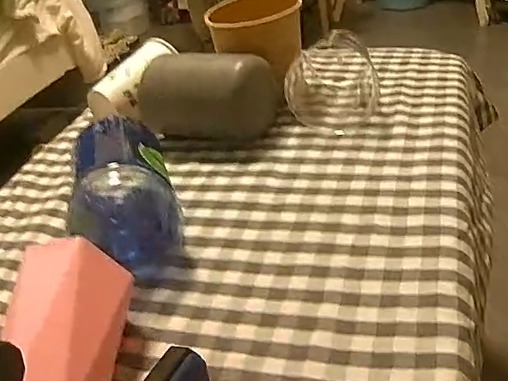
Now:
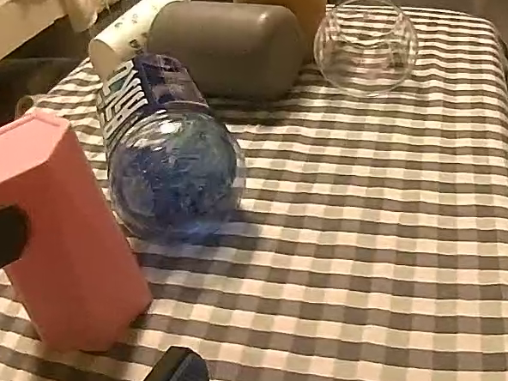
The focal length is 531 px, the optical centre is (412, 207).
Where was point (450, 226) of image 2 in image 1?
[398, 245]
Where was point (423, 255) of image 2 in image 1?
[371, 271]
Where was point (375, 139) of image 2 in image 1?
[339, 171]
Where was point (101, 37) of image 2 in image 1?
[98, 88]
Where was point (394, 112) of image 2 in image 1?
[359, 147]
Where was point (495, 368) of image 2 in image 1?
[426, 366]
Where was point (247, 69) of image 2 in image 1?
[225, 114]
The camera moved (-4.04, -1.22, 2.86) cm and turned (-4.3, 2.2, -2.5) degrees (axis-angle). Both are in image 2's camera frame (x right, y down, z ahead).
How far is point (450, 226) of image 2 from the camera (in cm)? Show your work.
Match in image 1: (398, 245)
Lens distortion: small
Without the rotation = (398, 245) rotated by (4.3, -2.2, 2.5) degrees = (377, 204)
Shift in x = 377 - 450 = -73 px
Pixels from centre = 377 - 412 = -35 px
Depth = (focal length * move right - pixels from centre * move ahead) / shift = (531 * (-4.04) - (-35) * 2.86) / (-73) = (-2145.24 - (-100.1)) / (-73) = -2045.14 / (-73) = 28.0 cm
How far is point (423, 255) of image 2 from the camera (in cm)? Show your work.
Match in image 1: (371, 271)
Lens distortion: small
Without the rotation = (371, 271) rotated by (4.3, -2.2, 2.5) degrees = (349, 229)
Shift in x = 349 - 423 = -74 px
Pixels from centre = 349 - 412 = -63 px
Depth = (focal length * move right - pixels from centre * move ahead) / shift = (531 * (-4.04) - (-63) * 2.86) / (-74) = (-2145.24 - (-180.18)) / (-74) = -1965.06 / (-74) = 26.6 cm
